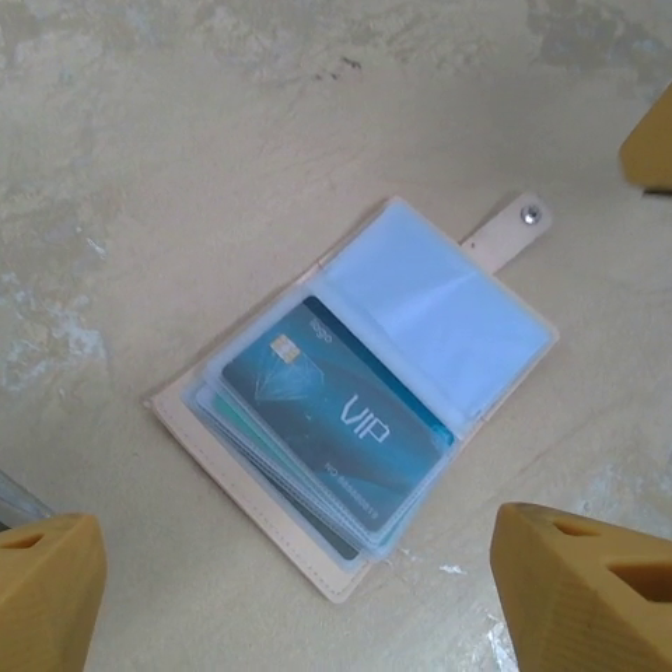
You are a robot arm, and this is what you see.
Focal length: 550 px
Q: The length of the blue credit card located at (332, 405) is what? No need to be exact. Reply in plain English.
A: I'd guess 0.09 metres.
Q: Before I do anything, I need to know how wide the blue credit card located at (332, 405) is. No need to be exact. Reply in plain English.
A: That'd be about 0.05 metres.
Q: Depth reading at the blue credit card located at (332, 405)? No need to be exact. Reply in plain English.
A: I'd say 0.22 metres.
